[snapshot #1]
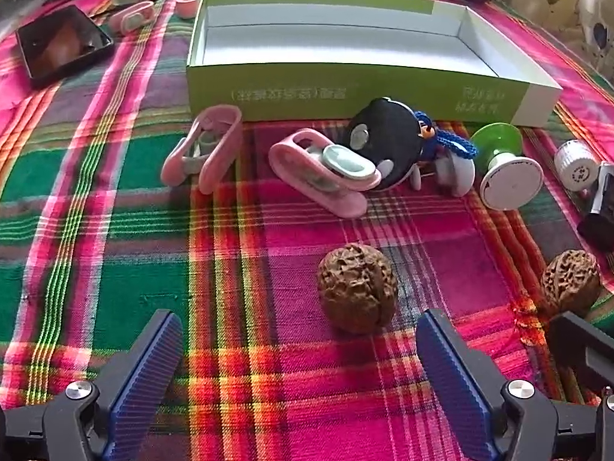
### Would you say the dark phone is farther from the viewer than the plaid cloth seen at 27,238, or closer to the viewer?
farther

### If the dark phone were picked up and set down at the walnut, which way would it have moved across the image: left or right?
right

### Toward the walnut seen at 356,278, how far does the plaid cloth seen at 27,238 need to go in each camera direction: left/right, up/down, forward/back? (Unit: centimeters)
right by 14.3, then down by 0.9, then back by 2.5

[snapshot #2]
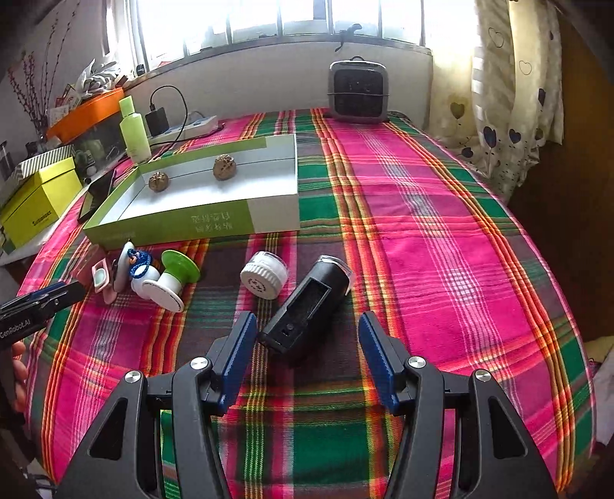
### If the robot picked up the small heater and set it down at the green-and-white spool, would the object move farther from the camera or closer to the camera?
closer

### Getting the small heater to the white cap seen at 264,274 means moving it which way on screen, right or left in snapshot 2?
left

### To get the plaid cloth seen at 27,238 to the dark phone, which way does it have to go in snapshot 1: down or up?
up

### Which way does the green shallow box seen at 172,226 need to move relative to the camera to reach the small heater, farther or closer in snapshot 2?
farther

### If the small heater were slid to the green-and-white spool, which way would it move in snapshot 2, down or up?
down

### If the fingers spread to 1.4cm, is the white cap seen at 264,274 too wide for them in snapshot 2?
yes

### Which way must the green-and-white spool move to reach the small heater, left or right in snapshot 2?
right

